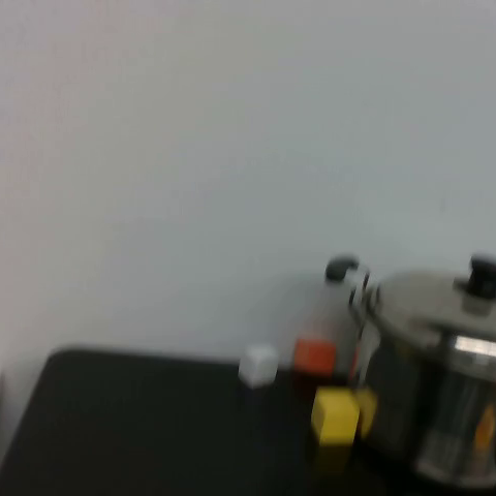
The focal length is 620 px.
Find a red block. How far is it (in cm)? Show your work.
Pixel: (313, 357)
Edge pixels: (295, 356), (335, 358)
Apparent size = √((335 - 295)² + (358 - 356)²) = 40 px
Real size ≈ 5.0 cm
Depth = focal length · real size / apparent size = 620 · 5.0 / 40 = 77.5 cm
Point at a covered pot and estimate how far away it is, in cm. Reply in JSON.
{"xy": [445, 414], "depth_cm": 56.8}
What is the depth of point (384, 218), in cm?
71.6
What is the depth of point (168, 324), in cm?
71.4
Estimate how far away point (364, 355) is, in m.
0.633
